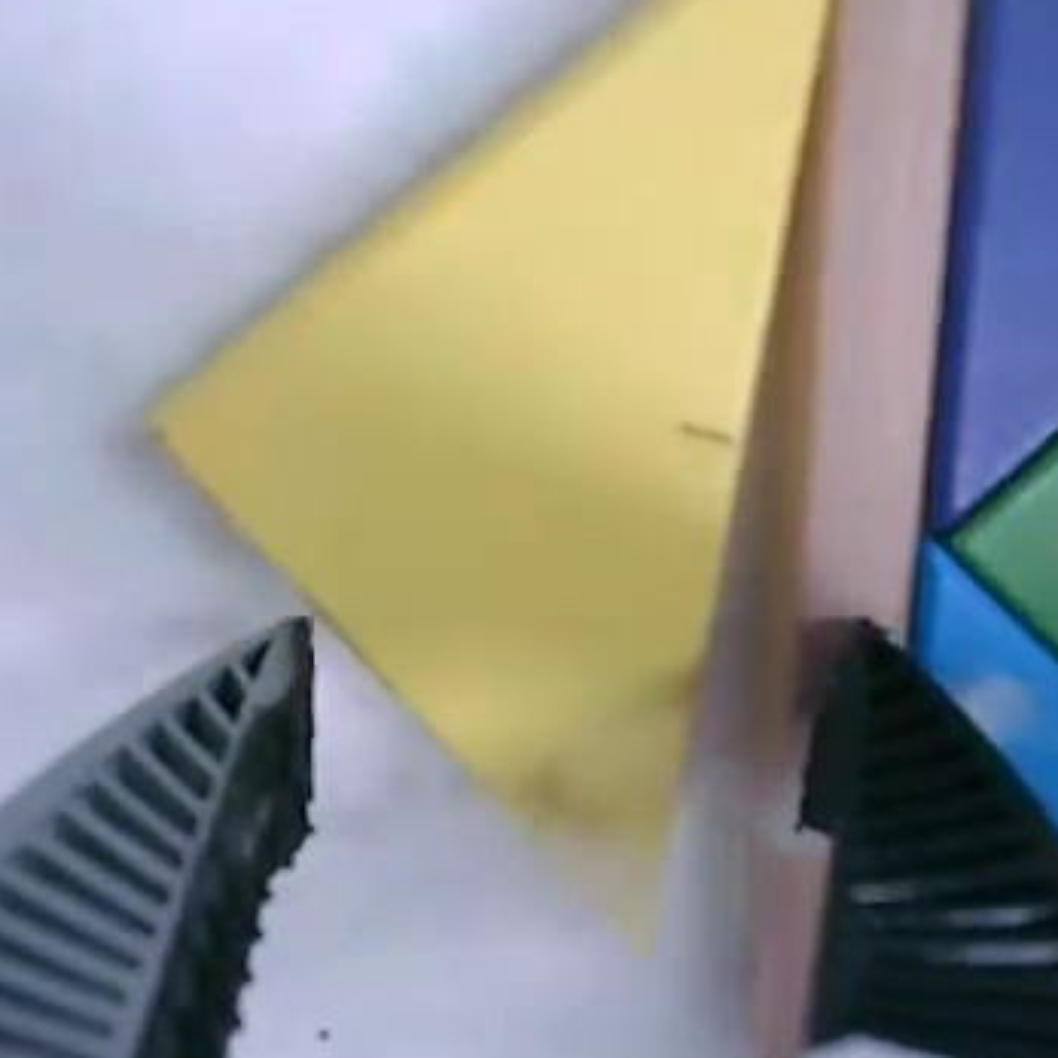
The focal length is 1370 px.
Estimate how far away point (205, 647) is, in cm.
12.8
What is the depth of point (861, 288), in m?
0.114
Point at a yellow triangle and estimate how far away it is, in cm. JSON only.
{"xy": [480, 434], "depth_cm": 11.7}
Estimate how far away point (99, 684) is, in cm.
12.9
